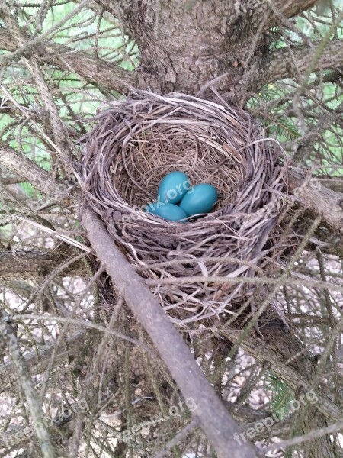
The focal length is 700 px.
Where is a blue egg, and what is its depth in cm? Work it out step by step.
Pixel: (166, 211)
Edges: (145, 206), (186, 217)
Size in the image = sqrt((186 - 145)^2 + (217 - 206)^2) = 42 px
True size ≈ 2.6 cm
Depth = focal length * true size / size in the image = 700 * 2.6 / 42 = 43.3 cm
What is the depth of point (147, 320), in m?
0.26
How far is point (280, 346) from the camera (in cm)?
34.4
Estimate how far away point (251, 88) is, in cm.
38.3
